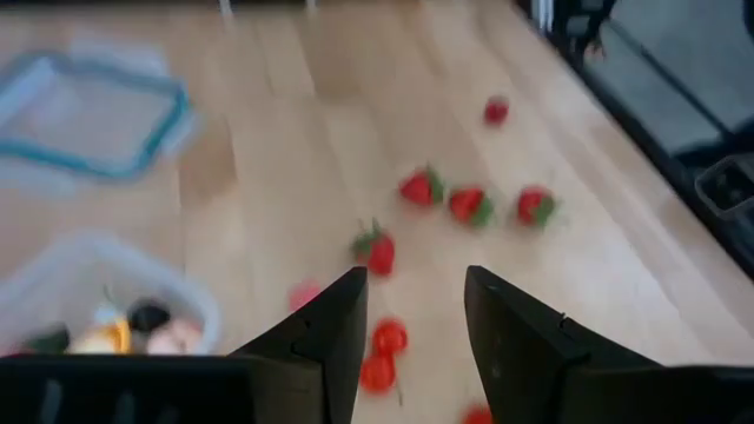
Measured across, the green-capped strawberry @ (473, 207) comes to 4 cm.
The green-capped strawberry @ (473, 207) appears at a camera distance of 32 cm.
